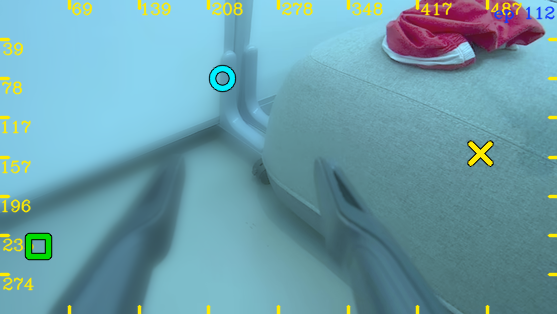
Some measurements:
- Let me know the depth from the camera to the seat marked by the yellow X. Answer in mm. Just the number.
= 356
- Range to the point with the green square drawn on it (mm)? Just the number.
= 504
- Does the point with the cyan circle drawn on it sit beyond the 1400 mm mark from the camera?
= no
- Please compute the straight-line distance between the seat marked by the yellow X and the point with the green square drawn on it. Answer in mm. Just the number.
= 650
